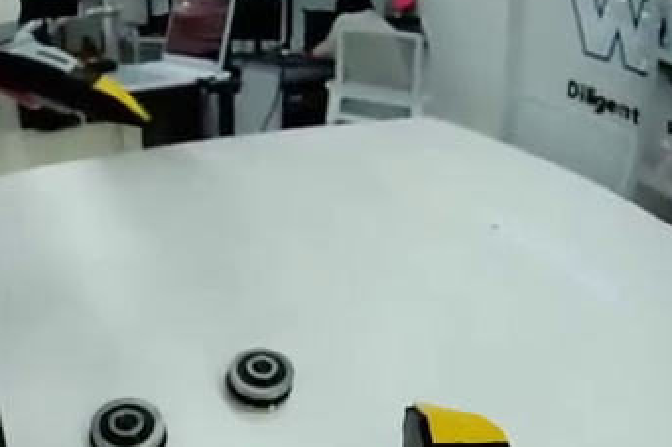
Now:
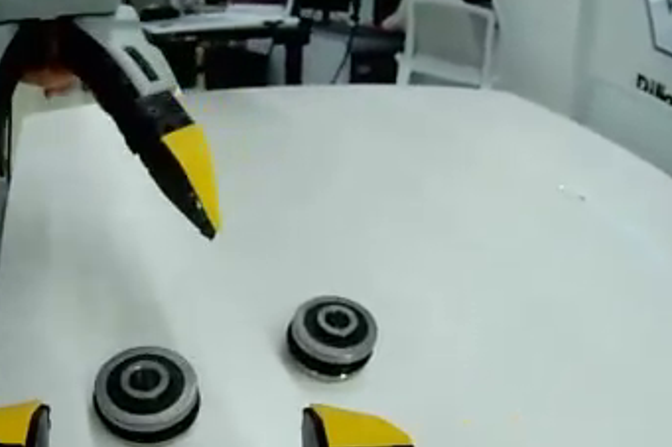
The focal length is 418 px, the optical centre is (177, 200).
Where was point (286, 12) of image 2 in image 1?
[219, 63]
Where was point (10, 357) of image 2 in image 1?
[18, 414]
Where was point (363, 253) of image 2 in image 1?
[286, 305]
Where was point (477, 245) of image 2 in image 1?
[387, 287]
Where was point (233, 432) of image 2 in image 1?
out of view
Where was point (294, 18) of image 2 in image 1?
[226, 72]
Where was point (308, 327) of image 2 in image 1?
[240, 374]
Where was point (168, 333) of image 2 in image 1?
[135, 380]
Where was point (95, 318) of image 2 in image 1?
[78, 377]
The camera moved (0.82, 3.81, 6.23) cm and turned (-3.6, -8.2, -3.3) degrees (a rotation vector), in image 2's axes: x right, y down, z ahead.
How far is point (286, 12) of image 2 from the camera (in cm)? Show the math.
In image 1: (219, 63)
Lens distortion: too large to triangulate
Depth by eye ~ 64.2 cm
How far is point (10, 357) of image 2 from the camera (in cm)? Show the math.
In image 1: (18, 414)
Lens distortion: too large to triangulate
Depth by eye ~ 18.6 cm
